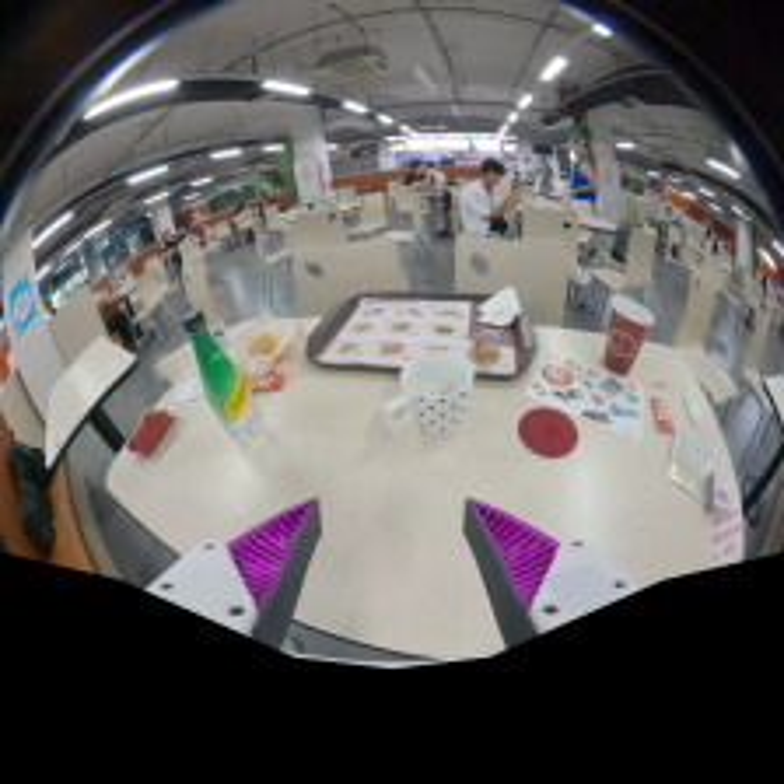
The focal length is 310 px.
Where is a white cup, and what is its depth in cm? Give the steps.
Pixel: (439, 386)
Endpoints: (427, 431), (433, 354)
Size in pixels = √((433 - 427)² + (431 - 354)²) = 77 px
Actual size ≈ 10.3 cm
Depth = focal length × actual size / size in pixels = 310 × 10.3 / 77 = 41.5 cm
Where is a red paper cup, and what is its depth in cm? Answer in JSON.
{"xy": [631, 323], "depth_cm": 37.0}
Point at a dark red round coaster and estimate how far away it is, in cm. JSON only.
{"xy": [544, 432], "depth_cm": 37.9}
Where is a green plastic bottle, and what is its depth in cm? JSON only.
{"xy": [225, 390], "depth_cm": 32.4}
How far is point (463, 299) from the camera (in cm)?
67.2
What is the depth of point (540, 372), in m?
0.47
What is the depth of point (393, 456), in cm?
38.6
